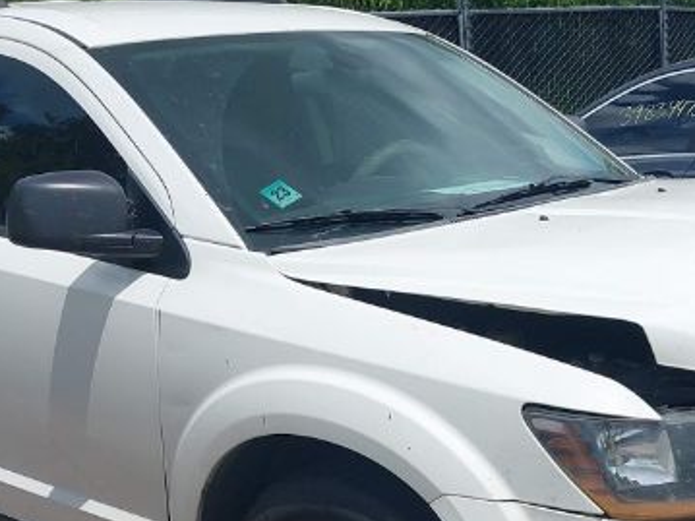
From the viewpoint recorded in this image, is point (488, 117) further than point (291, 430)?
Yes

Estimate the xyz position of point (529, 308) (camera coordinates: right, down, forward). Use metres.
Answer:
(0.39, 0.10, 3.11)

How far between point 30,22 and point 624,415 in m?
2.34

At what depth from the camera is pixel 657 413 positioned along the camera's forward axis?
9.57 ft

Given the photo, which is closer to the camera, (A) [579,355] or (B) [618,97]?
(A) [579,355]

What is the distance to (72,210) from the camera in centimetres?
363

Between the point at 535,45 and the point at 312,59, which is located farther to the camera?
the point at 535,45

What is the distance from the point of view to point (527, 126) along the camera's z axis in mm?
4669

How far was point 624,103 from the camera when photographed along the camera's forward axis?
8099mm

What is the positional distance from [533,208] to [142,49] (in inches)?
47.1

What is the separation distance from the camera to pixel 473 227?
3746mm

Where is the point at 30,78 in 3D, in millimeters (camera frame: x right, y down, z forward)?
(-918, -522, 4309)

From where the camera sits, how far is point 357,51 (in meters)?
4.56

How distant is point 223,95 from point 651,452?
1.77 metres

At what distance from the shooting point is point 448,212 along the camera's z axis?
3918 millimetres

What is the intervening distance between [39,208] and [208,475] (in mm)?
778

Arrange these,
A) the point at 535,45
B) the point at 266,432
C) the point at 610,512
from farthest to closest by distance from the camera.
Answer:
the point at 535,45, the point at 266,432, the point at 610,512

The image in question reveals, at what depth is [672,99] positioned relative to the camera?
7.85 m

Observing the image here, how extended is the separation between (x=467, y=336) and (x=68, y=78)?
1591mm

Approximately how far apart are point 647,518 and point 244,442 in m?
1.05

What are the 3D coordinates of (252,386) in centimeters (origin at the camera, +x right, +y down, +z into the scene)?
(-23, 30, 344)

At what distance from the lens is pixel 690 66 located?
7.86 meters

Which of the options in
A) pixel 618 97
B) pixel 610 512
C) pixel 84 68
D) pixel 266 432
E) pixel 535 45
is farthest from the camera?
pixel 535 45
